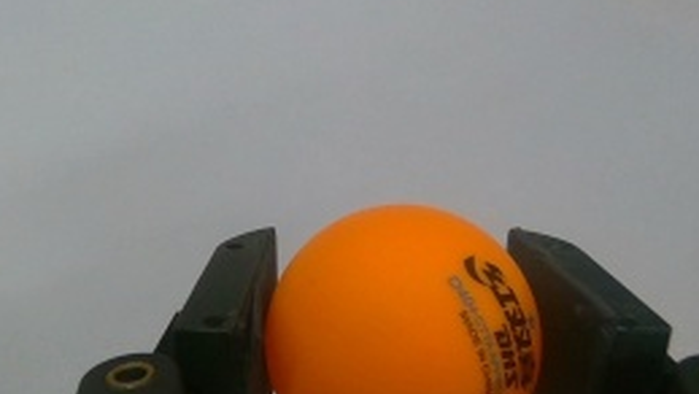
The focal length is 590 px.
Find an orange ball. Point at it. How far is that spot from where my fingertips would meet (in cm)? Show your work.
Where the fingertips would meet: pixel (384, 280), depth ≈ 11.2 cm
Orange ball: pixel (406, 344), depth ≈ 7.9 cm
Ahead = object depth - fingertip depth = 7.9 - 11.2 = -3.3 cm
Right of the fingertips ≈ 0.0 cm
Down from the fingertips ≈ 0.8 cm
Total distance = √(ahead² + right² + down²) = √((-3.3)² + 0.0² + 0.8²) = 3.4 cm
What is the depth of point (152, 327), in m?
0.208
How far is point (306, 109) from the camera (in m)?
0.270
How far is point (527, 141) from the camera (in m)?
0.284
